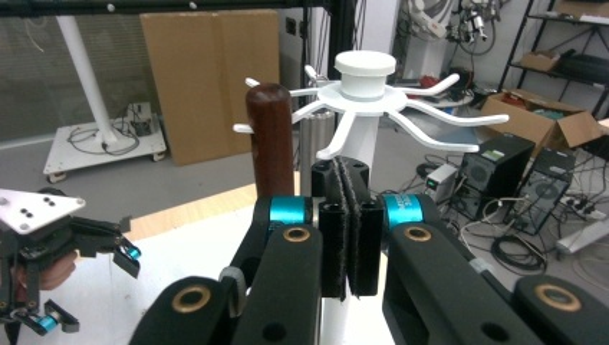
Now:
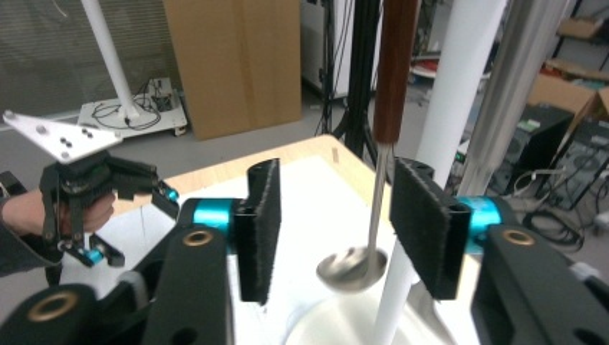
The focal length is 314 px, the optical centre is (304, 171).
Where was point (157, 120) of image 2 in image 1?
[135, 145]
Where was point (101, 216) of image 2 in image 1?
[61, 274]
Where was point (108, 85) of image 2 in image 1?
[86, 109]
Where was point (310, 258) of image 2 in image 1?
hidden
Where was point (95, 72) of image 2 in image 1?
[73, 96]
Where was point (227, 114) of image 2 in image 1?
[207, 140]
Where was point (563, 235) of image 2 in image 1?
[529, 259]
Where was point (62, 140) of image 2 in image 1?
[23, 210]
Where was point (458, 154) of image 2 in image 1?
[431, 181]
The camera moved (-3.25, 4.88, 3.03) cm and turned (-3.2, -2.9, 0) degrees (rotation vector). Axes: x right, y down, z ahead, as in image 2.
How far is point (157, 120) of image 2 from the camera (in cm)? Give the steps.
Same point in image 1: (135, 145)
Lens distortion: small
Without the rotation = (135, 145) rotated by (3.2, 2.9, 0) degrees = (154, 128)
Disparity in y = 128 - 120 = 8 px, too small to triangulate
Depth ≈ 206.5 cm
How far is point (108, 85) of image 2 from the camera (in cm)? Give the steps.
Same point in image 1: (86, 109)
Lens distortion: small
Without the rotation = (86, 109) rotated by (3.2, 2.9, 0) degrees = (106, 93)
Disparity in y = 93 - 85 = 8 px, too small to triangulate
Depth ≈ 229.1 cm
